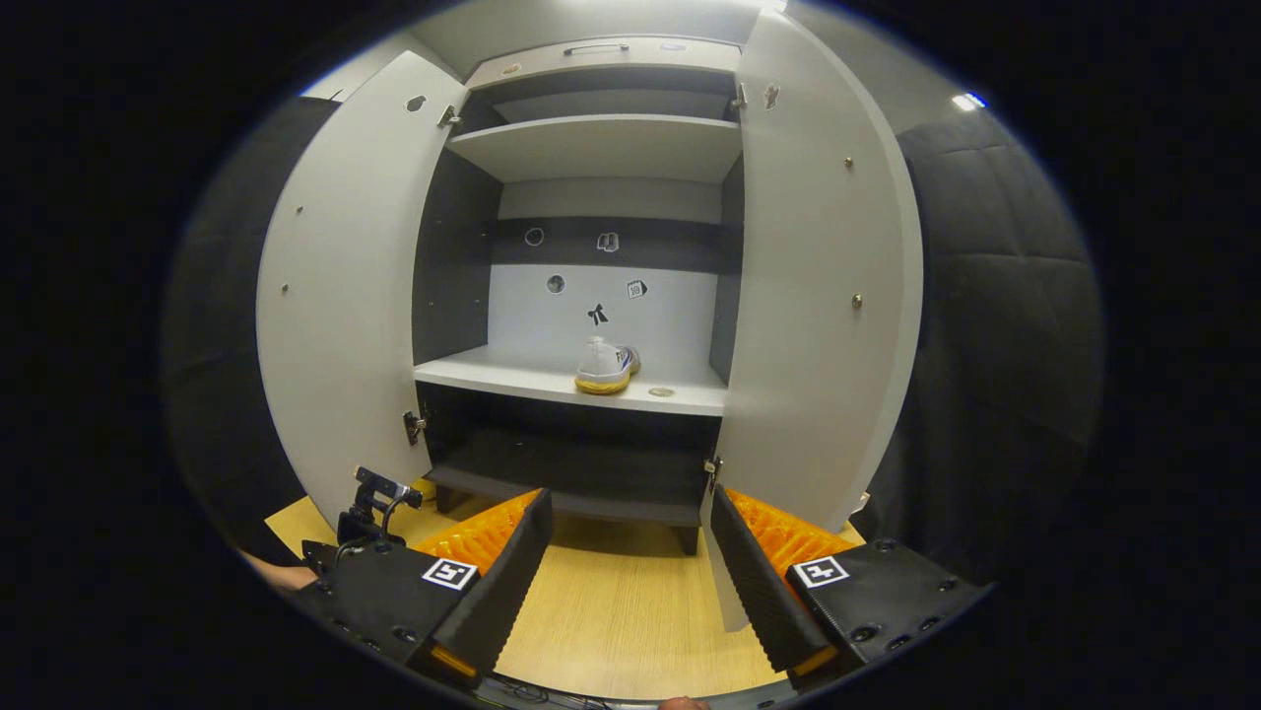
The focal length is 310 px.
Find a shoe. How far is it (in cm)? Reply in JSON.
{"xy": [611, 363], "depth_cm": 38.4}
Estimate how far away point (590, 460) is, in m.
0.542
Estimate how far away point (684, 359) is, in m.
0.644
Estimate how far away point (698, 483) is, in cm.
48.4
